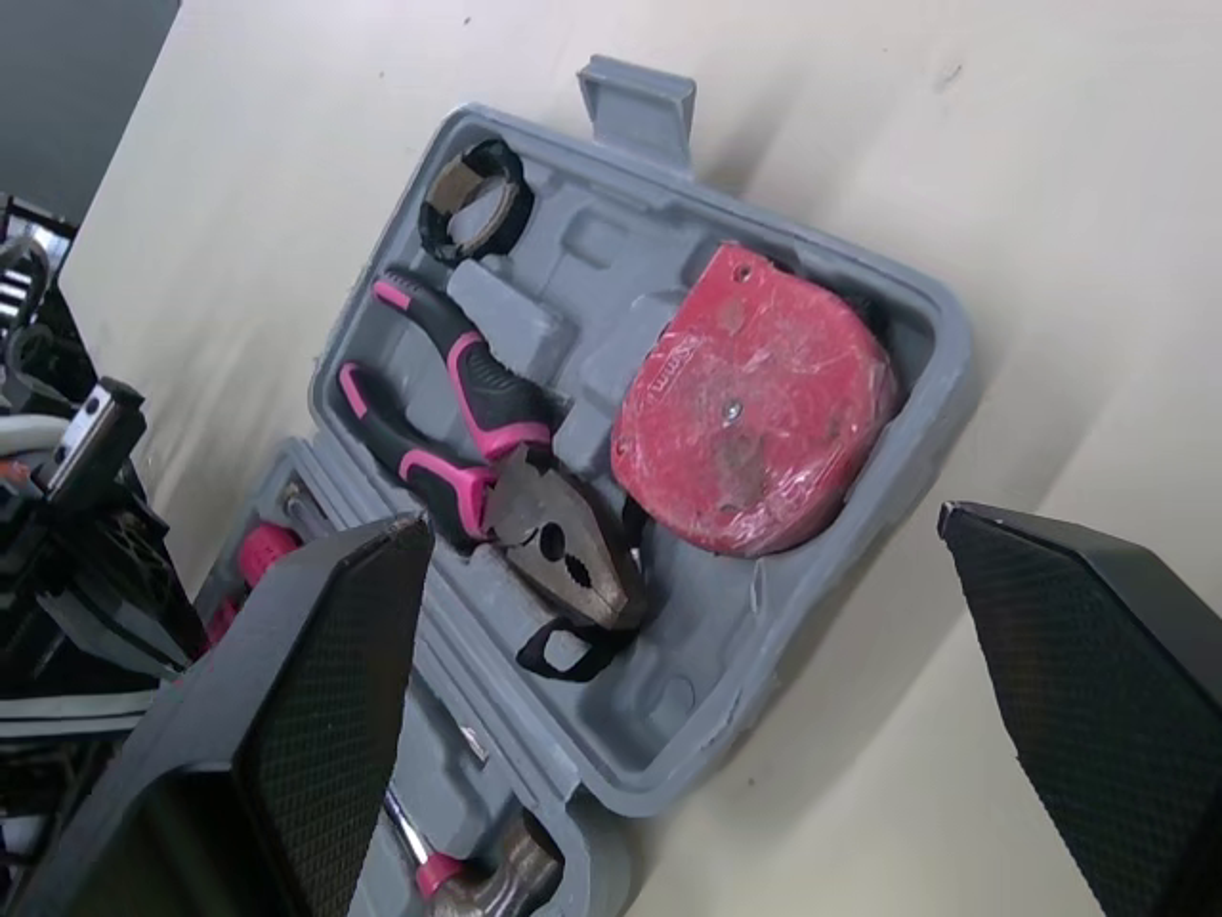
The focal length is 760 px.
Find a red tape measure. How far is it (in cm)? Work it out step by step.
Pixel: (753, 402)
Edge pixels: (683, 537), (824, 290)
Span in the image = sqrt((824 - 683)^2 + (537 - 290)^2) = 284 px
Actual span ≈ 5.5 cm
Distance = focal length * actual span / span in the image = 760 * 5.5 / 284 = 14.7 cm
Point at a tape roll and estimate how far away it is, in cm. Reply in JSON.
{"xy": [476, 190], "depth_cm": 24.8}
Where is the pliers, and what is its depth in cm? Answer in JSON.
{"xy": [495, 459], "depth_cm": 20.0}
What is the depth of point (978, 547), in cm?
9.4
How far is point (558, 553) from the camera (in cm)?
18.1
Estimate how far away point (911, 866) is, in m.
0.134
